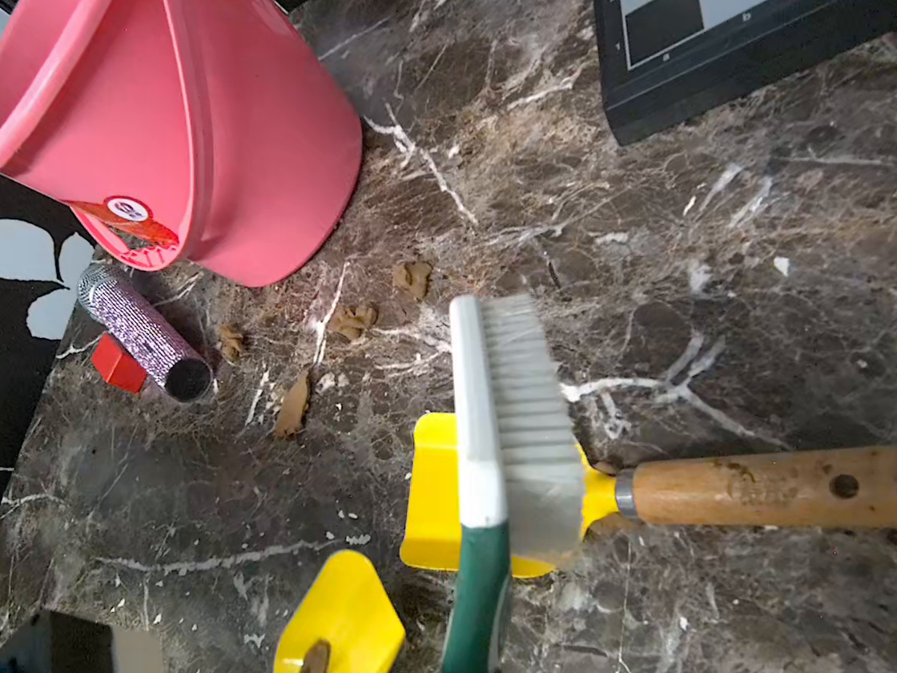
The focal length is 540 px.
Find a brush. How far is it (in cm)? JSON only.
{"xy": [520, 469], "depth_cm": 11.7}
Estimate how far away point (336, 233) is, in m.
0.394
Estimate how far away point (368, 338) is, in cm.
34.1
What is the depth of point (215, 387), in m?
0.424
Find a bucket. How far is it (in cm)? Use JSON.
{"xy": [158, 102], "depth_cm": 28.0}
